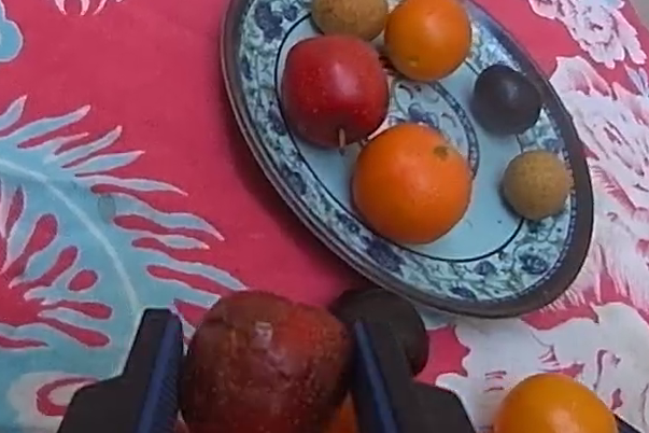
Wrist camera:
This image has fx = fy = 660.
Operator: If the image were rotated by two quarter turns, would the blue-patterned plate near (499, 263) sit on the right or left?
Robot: left
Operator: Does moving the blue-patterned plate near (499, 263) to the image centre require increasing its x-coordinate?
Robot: no
